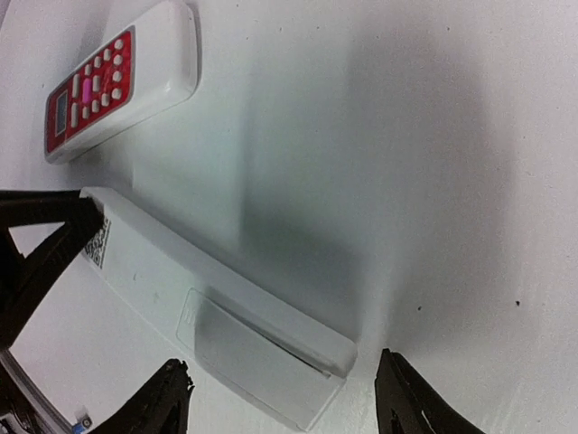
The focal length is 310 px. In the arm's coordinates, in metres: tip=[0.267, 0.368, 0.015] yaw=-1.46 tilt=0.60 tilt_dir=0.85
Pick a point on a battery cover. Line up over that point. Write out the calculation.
Battery cover: pixel (239, 348)
Spot straight below the gripper: (280, 376)
Gap right in the picture ≈ -0.013 m
Gap up in the picture ≈ 0.009 m
Picture right, in the arm's axes = (cos(yaw), sin(yaw)) = (cos(-1.46), sin(-1.46)) = (0.111, -0.994)
Picture up, in the arm's axes = (-sin(yaw), cos(yaw)) = (0.994, 0.111)
Move = gap right × picture right + gap up × picture up = -0.013 × (0.111, -0.994) + 0.009 × (0.994, 0.111) = (0.008, 0.014) m
New position = tip + move = (0.267, 0.368) + (0.008, 0.014) = (0.275, 0.382) m
Length of the move = √(0.008² + 0.014²) = 0.016 m
Lined up before the move (within 0.02 m)? 0.016 < 0.02, so yes
